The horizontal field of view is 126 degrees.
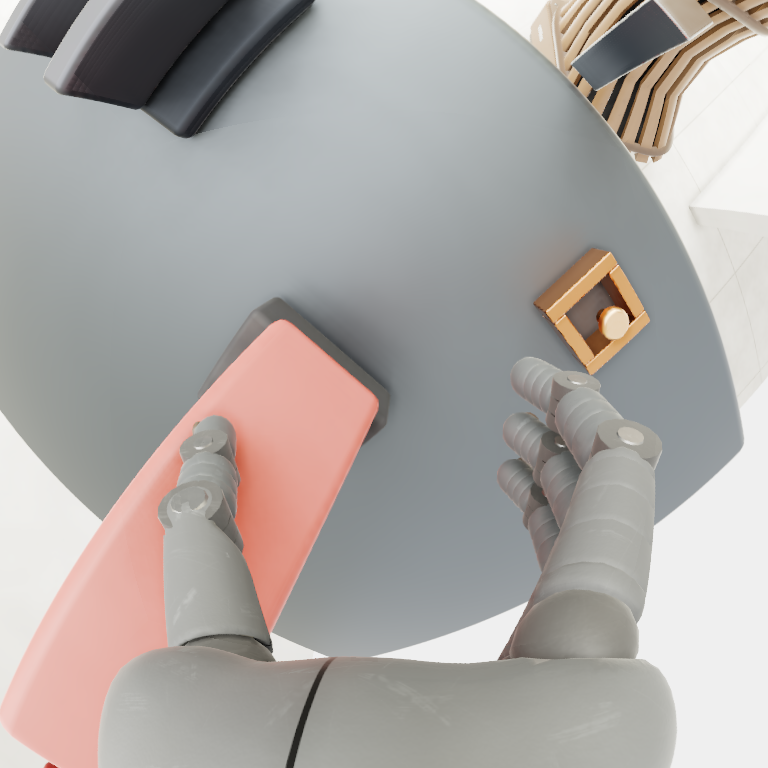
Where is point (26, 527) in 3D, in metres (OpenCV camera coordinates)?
(-1.725, 0.692, 0.936)

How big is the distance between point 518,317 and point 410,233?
0.347 feet

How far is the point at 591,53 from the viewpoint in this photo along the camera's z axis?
131 mm

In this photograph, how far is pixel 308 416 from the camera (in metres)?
0.187

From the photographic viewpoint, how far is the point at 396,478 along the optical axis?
1.111 ft

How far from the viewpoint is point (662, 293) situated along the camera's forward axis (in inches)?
9.15

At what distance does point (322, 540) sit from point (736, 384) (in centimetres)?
187.1

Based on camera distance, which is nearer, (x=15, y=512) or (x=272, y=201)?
(x=272, y=201)

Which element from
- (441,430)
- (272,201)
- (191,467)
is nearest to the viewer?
(191,467)

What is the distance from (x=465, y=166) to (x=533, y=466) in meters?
0.208

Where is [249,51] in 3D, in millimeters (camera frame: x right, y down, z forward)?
(-99, -245, 160)

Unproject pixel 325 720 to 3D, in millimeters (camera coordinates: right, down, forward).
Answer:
(-5, 30, 21)

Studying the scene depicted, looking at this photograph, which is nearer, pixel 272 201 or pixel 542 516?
pixel 542 516

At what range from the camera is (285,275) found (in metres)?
0.257

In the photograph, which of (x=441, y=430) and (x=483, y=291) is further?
(x=441, y=430)

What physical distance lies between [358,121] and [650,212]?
0.243 metres

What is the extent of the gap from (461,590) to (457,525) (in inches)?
6.00

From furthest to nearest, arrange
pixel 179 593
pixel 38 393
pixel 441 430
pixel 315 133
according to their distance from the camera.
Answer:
pixel 38 393 → pixel 441 430 → pixel 315 133 → pixel 179 593

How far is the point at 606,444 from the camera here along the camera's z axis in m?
0.065

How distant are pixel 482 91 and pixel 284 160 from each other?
6.13 inches

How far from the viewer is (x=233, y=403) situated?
0.162m

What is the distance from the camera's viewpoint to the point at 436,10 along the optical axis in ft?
0.495

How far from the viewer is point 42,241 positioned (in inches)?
9.62
